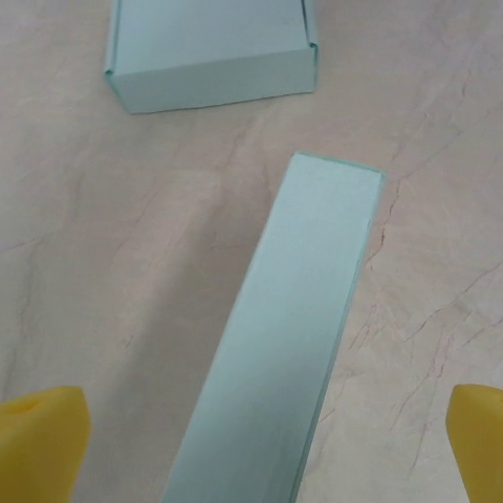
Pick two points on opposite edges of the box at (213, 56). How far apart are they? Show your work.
Actual size ≈ 15.2 cm
Opposite edges: (107, 56), (316, 56)
Size in the image = 316 - 107 = 209 px
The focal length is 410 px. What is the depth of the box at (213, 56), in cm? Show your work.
Depth = focal length × actual size / size in the image = 410 × 15.2 / 209 = 29.8 cm
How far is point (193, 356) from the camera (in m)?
0.251
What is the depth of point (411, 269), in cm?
25.9
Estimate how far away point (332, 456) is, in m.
0.224
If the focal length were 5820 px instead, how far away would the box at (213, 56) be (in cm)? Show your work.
Depth = focal length × actual size / size in the image = 5820 × 15.2 / 209 = 423.3 cm
